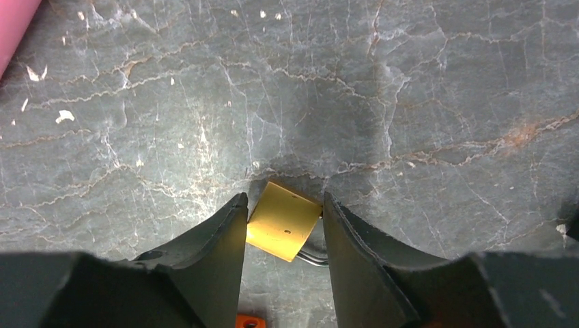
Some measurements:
- Moving right, would the gripper be retreating from the pink cylinder located at (15, 25)? Answer yes or no.
= yes
- To reach the brass padlock located at (286, 214), does the pink cylinder located at (15, 25) need to go left or right, judging by the image?
= right
